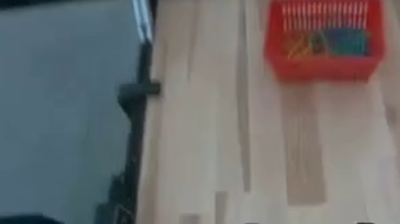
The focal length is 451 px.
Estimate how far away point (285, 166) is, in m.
0.56
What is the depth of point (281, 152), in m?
0.57
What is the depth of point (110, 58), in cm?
177.8
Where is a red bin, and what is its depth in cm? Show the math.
Position in the image: (325, 68)
Edges: (266, 39), (383, 37)
Size in the image = √((383 − 266)² + (39 − 37)²) = 117 px
True size ≈ 15.5 cm
Distance = focal length × true size / size in the image = 451 × 15.5 / 117 = 59.7 cm
